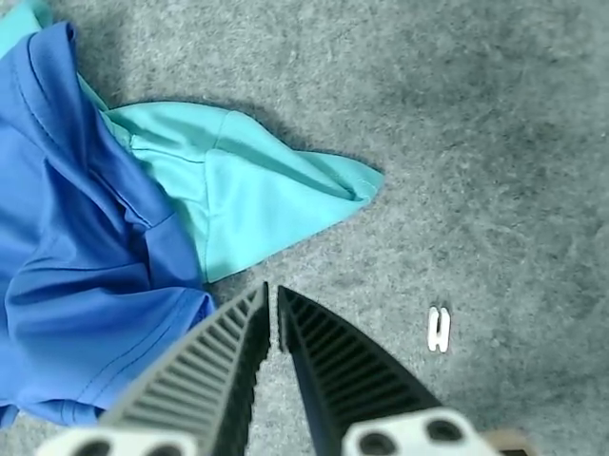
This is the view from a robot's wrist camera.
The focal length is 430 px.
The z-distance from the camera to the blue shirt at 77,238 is 19 cm.
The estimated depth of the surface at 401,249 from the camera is 22 cm.
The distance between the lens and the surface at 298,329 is 11 cm.
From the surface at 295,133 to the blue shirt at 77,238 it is 11 cm.
